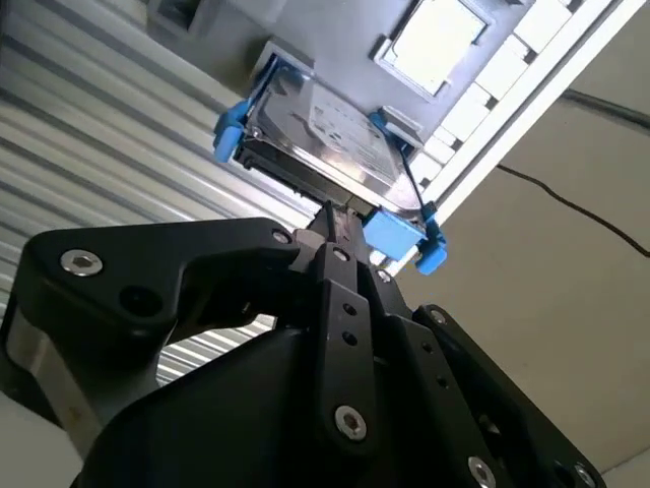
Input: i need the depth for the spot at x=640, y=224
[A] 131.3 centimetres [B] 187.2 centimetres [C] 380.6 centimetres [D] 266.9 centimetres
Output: A
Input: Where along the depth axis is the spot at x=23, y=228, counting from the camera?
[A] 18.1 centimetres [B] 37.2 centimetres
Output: B
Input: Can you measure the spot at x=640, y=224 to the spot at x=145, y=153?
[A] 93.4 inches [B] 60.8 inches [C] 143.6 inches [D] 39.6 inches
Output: B
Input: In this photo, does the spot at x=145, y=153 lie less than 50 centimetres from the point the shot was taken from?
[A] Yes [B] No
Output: A
